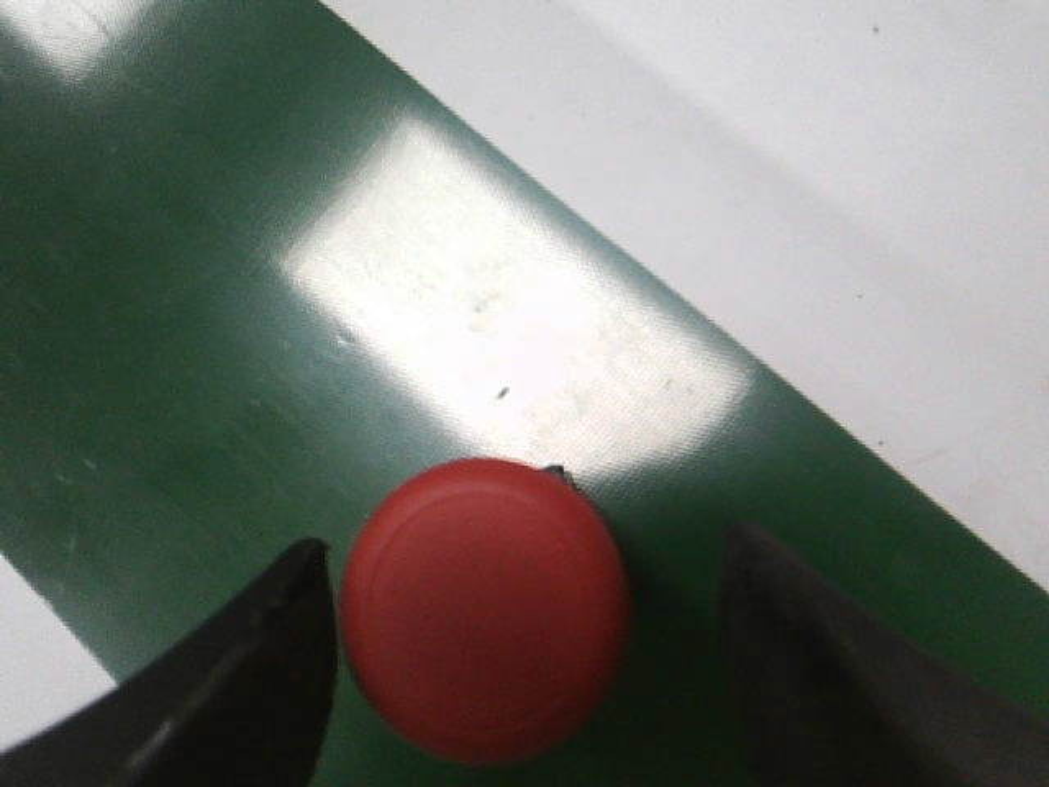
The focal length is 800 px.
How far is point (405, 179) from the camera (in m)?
0.196
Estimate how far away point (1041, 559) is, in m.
0.236
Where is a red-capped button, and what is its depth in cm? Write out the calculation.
Position in the image: (485, 602)
Edges: (345, 583), (623, 639)
Size in pixels = sqrt((623 - 345)^2 + (639 - 583)^2) = 284 px
Real size ≈ 3.8 cm
Depth = focal length * real size / size in pixels = 800 * 3.8 / 284 = 10.7 cm
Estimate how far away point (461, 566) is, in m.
0.107
